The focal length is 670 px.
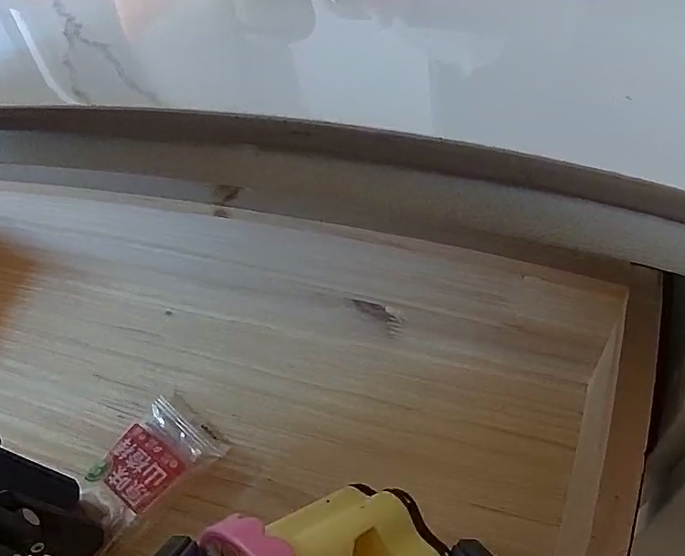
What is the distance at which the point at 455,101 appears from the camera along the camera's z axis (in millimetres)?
116

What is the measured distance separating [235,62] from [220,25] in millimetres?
16

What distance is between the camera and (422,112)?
11.5 cm

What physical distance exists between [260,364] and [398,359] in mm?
56

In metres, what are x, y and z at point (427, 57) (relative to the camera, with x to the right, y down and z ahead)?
(0.016, -0.042, 0.124)

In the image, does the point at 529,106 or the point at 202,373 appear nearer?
the point at 529,106

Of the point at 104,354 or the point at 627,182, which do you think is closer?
the point at 627,182

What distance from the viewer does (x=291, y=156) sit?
4.88 inches

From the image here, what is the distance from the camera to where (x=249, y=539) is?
108 millimetres

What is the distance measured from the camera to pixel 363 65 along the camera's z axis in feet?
0.410

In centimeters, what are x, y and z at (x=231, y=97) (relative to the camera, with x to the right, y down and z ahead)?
(-2.1, -3.5, 12.5)

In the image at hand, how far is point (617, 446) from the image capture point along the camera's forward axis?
0.593ft

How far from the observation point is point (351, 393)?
0.860ft

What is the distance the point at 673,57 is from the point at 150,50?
10.8 cm

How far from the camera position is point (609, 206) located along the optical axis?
10.6cm
